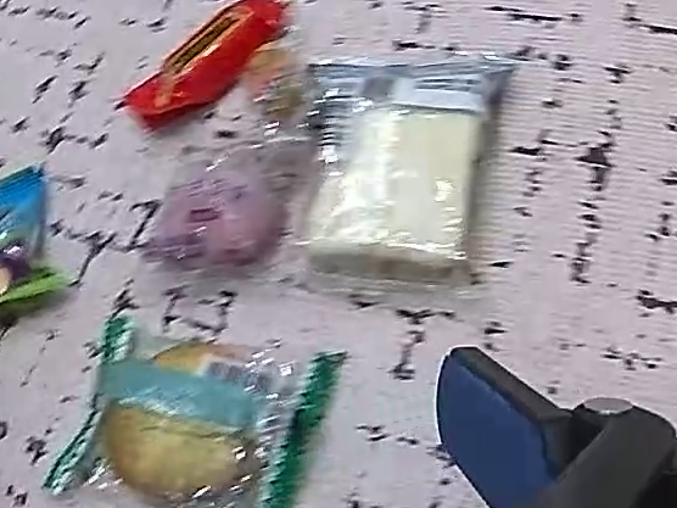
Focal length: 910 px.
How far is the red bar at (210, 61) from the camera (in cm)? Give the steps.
Actual span ≈ 7.3 cm
Edges: (141, 125), (279, 0)
Span in the image = √((279 - 141)² + (125 - 0)²) = 186 px
Distance = focal length · actual span / span in the image = 910 · 7.3 / 186 = 35.7 cm
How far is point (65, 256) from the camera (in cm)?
34.0
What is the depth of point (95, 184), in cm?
35.5
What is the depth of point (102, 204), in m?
0.348
